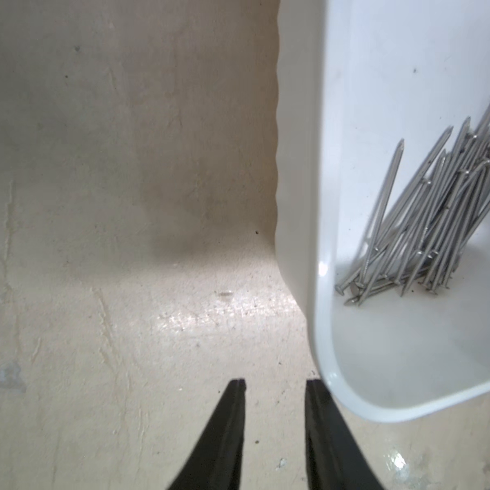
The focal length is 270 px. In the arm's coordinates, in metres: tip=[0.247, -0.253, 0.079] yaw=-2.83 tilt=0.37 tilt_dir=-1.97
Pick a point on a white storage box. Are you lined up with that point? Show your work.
White storage box: pixel (388, 84)
Spot straight below the gripper: (254, 310)
Gap right in the image ≈ 0.074 m
Gap up in the image ≈ 0.117 m
Image right, in the arm's axes = (cos(yaw), sin(yaw)) = (cos(-2.83), sin(-2.83)) = (-0.952, -0.307)
Image up, in the arm's axes = (-sin(yaw), cos(yaw)) = (0.307, -0.952)
Move = gap right × image right + gap up × image up = 0.074 × (-0.952, -0.307) + 0.117 × (0.307, -0.952) = (-0.035, -0.134) m
Goal = tip + move = (0.247, -0.253) + (-0.035, -0.134) = (0.212, -0.387) m
Length of the move = √((-0.035)² + (-0.134)²) = 0.138 m
Lined up (within 0.02 m)? 0.138 ≥ 0.02, so no
